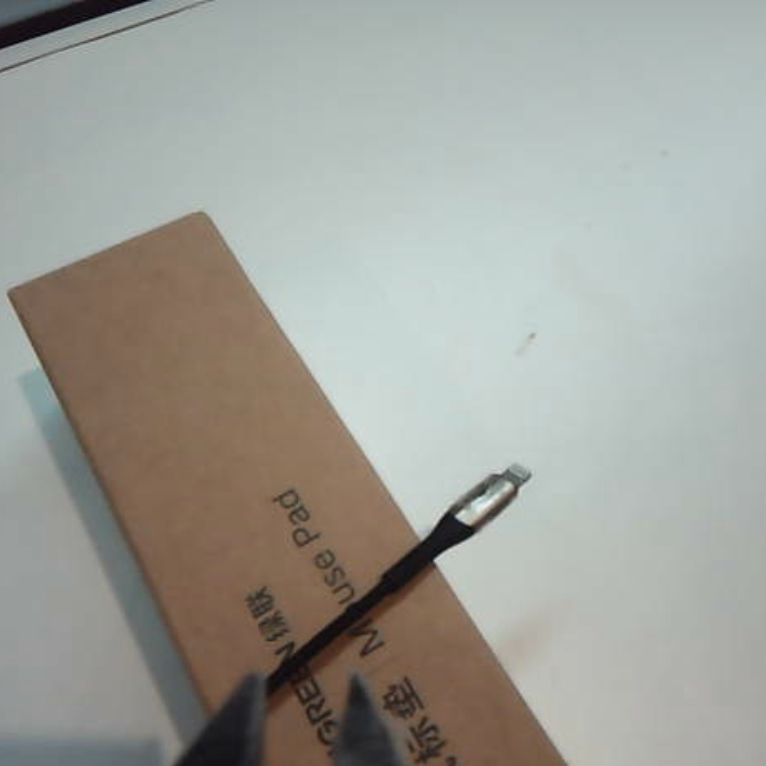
Q: Does the end effector have to travel left to line up with the cardboard box at (268, 535)? Answer yes or no.
A: Yes
Q: What's the distance to the cardboard box at (268, 535) from the camera position?
A: 0.195 m.
